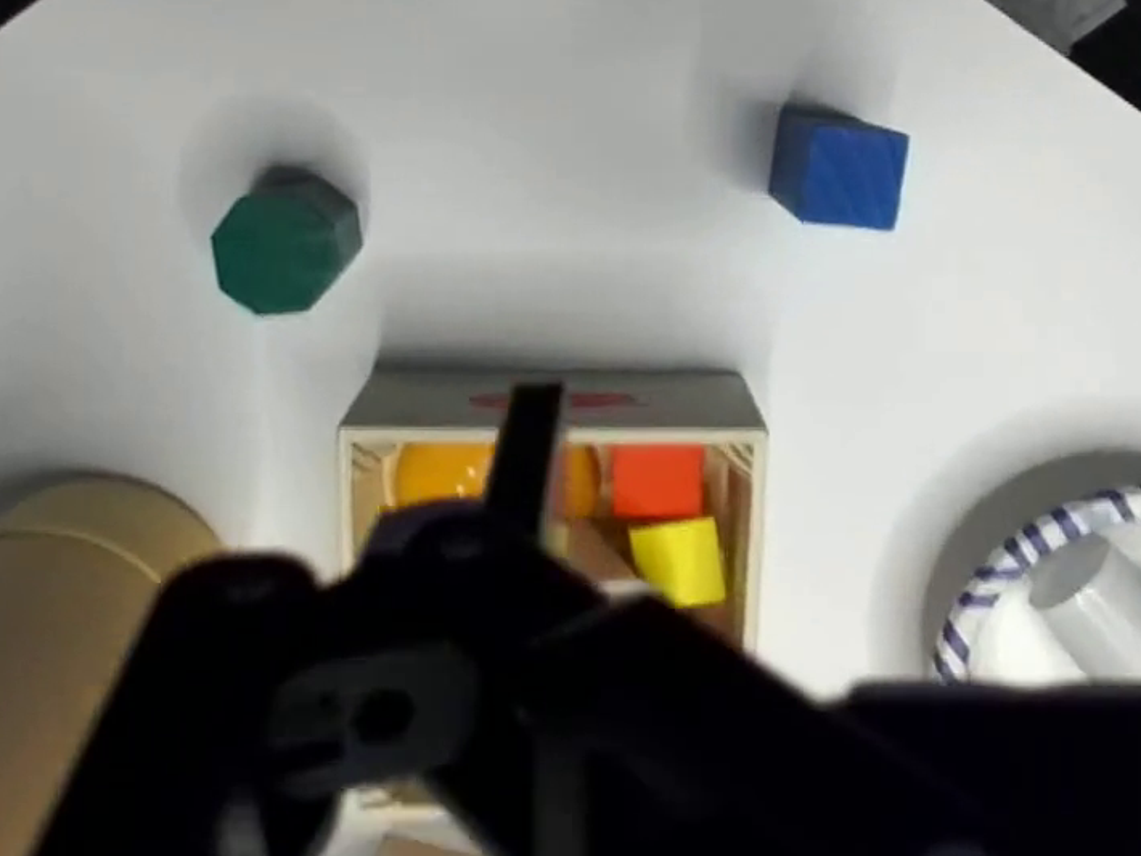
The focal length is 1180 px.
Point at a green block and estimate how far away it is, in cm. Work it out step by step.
Position in the image: (288, 233)
Endpoints: (235, 204), (333, 282)
Apparent span = √((333 − 235)² + (282 − 204)²) = 125 px
Physical span ≈ 3.7 cm
Depth = focal length × physical span / apparent span = 1180 × 3.7 / 125 = 34.9 cm
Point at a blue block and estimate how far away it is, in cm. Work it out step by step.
Position in the image: (838, 156)
Endpoints: (829, 224), (845, 116)
Apparent span = √((845 − 829)² + (224 − 116)²) = 109 px
Physical span ≈ 3.4 cm
Depth = focal length × physical span / apparent span = 1180 × 3.4 / 109 = 36.8 cm
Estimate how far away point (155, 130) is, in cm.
39.1
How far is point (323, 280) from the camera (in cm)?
36.4
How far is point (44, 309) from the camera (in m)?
0.403
